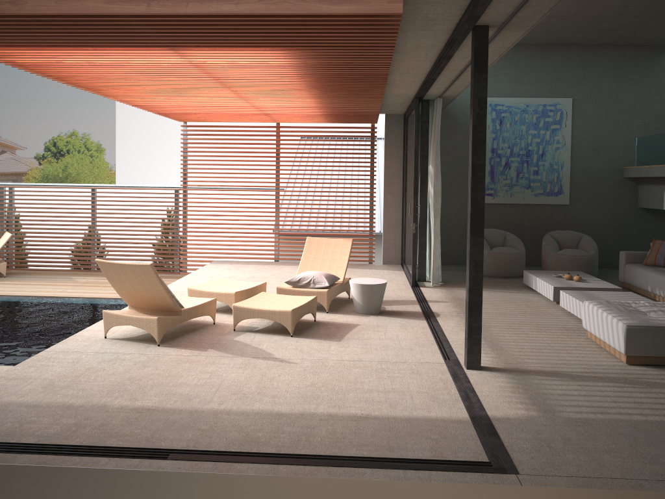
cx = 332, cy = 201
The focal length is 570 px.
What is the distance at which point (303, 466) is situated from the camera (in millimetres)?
3242

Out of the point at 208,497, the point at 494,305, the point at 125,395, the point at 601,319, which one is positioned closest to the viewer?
the point at 208,497

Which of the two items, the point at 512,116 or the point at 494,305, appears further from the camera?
the point at 512,116

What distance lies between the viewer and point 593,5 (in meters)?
8.60

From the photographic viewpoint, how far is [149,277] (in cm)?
556

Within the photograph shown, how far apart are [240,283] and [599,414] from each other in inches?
185

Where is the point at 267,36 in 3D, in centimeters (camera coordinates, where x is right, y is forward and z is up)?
(-52, 462, 133)

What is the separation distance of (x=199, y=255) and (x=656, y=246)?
11422mm

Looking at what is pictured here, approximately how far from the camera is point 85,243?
1246cm

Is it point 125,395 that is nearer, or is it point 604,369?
point 125,395

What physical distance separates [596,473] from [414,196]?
5840 mm

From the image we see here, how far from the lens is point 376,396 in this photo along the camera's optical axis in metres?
4.36

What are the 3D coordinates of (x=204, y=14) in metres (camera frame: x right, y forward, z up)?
(-0.89, 4.00, 1.30)

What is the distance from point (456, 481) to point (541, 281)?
18.3 ft

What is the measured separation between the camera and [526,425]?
3.84 meters

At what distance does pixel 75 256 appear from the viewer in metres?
12.5

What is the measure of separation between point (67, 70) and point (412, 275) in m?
5.51

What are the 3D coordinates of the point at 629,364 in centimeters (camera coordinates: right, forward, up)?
(268, 517, -147)

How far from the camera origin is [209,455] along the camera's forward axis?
11.1 feet

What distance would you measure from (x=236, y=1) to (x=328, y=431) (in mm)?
2952

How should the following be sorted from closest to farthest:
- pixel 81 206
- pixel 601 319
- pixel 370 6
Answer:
pixel 370 6 < pixel 601 319 < pixel 81 206

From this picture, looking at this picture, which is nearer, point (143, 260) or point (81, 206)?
point (143, 260)

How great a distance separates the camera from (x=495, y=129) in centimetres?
1115
